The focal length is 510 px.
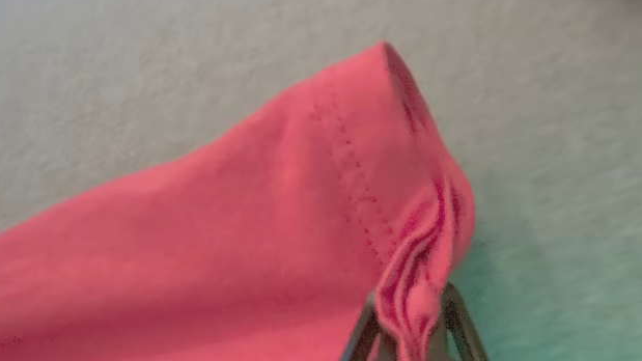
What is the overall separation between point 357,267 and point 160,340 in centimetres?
4.5

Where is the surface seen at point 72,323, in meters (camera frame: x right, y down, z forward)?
(-0.052, 0.030, 0.115)

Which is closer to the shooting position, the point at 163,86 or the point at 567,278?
the point at 567,278

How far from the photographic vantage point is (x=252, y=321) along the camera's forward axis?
10.5cm

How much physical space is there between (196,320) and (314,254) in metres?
0.029

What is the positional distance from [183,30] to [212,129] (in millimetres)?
67

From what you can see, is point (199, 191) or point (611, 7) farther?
point (611, 7)

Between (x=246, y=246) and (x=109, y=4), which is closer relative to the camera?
(x=246, y=246)

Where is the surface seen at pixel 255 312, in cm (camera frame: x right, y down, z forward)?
(-1.3, 2.7, 10.5)

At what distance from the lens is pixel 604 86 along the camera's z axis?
0.415 feet

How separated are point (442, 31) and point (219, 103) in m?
0.076

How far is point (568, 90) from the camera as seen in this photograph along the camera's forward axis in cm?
13.0

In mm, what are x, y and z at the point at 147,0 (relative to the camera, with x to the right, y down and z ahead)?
(-76, -80, 247)

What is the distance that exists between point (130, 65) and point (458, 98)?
13.2 centimetres

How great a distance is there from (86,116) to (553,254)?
16.6cm

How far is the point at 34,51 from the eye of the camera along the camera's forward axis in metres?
0.251

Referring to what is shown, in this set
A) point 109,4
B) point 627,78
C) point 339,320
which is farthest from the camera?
point 109,4

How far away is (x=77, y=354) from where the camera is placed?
0.115 m

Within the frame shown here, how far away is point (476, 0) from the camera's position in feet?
0.547

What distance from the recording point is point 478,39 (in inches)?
6.08

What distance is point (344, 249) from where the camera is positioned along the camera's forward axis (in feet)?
0.323

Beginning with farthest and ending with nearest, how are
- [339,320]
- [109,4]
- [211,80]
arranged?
[109,4], [211,80], [339,320]

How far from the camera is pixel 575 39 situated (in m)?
0.140
